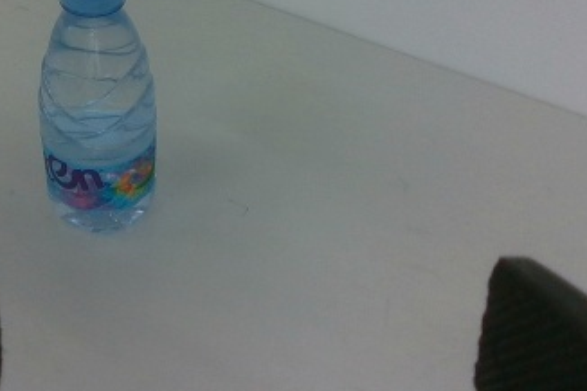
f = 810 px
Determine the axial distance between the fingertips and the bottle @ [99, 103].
The bottle @ [99, 103]: 29.1 centimeters.

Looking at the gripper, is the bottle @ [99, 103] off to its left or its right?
Left, as far as I can tell.

